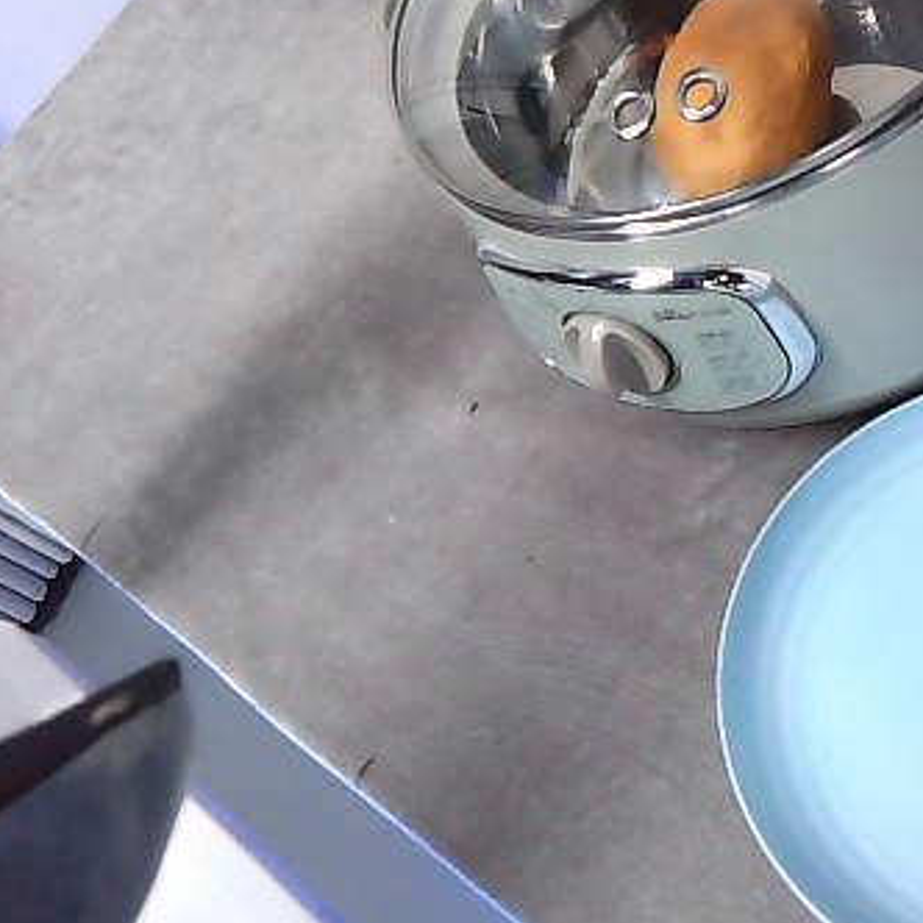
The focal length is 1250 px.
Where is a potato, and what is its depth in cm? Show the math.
Position in the image: (743, 76)
Edge pixels: (658, 99), (832, 65)
Size in pixels = √((832 - 658)² + (99 - 65)²) = 177 px
True size ≈ 6.4 cm
Depth = focal length · true size / size in pixels = 1250 · 6.4 / 177 = 45.2 cm
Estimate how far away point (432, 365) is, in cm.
57.0
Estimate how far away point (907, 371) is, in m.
0.421
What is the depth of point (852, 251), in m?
0.373
